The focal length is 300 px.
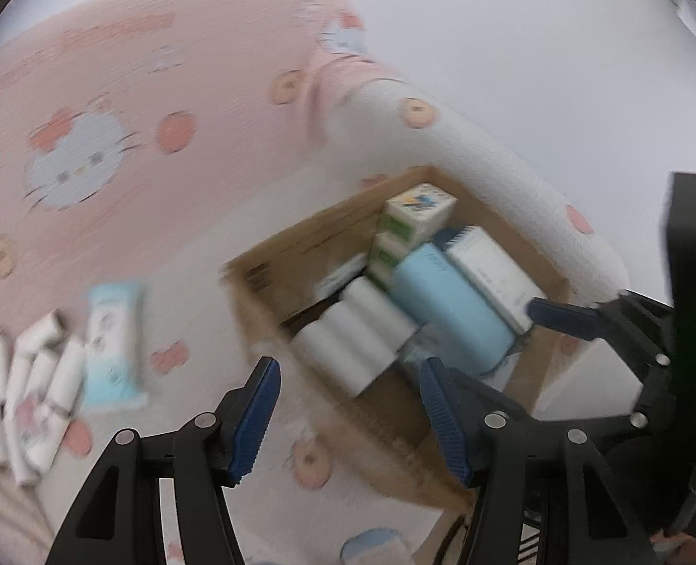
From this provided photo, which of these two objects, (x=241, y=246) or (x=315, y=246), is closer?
(x=315, y=246)

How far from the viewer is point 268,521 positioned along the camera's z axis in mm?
253

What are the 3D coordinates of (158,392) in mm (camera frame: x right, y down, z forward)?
(-251, 143, 308)

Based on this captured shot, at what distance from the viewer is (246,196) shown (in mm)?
484

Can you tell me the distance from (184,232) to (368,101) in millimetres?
361

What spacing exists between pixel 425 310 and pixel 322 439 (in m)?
0.198

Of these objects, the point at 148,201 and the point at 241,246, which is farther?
the point at 241,246

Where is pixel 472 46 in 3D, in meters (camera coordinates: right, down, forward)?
(0.201, -0.392, 0.335)

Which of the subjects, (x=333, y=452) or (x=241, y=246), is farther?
(x=241, y=246)

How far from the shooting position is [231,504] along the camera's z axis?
25.5 centimetres

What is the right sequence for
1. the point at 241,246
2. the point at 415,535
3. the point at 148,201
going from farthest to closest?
the point at 241,246, the point at 148,201, the point at 415,535

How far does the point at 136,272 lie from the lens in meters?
0.378

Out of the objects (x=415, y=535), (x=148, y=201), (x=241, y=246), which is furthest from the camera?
(x=241, y=246)

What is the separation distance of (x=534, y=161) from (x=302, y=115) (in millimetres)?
409

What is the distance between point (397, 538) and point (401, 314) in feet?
0.987

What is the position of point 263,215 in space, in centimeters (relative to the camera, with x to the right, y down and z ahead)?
(-14.8, -11.8, 49.3)

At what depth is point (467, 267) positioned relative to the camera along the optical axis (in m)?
0.314

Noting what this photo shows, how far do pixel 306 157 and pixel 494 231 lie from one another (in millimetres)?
367

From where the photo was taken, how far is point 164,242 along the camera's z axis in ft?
1.327

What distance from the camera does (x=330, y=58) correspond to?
0.406 metres

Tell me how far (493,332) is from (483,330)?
0.040 feet

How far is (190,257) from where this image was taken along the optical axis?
427mm

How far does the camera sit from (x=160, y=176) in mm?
366
